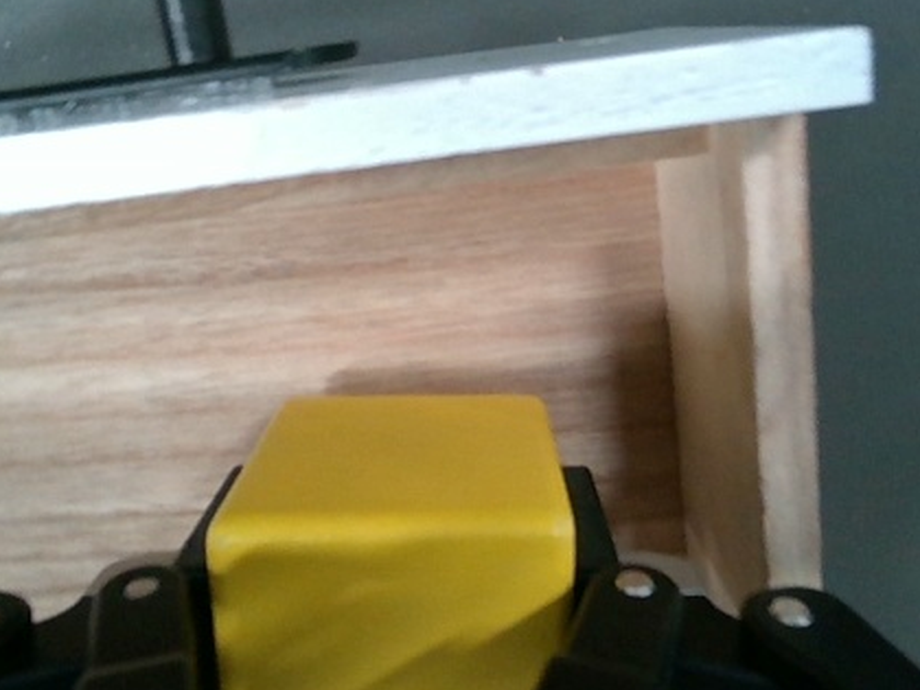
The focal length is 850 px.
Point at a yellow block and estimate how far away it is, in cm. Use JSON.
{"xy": [391, 535], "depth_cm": 11.5}
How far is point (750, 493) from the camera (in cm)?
13.4
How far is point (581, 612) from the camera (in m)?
0.110
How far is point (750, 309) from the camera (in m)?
0.123
